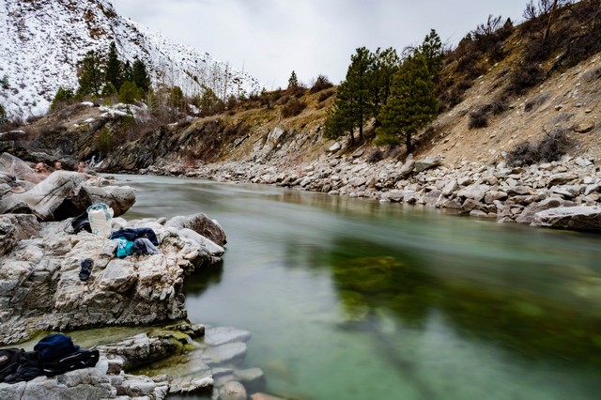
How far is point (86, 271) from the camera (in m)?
4.92
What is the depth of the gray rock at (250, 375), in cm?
383.2
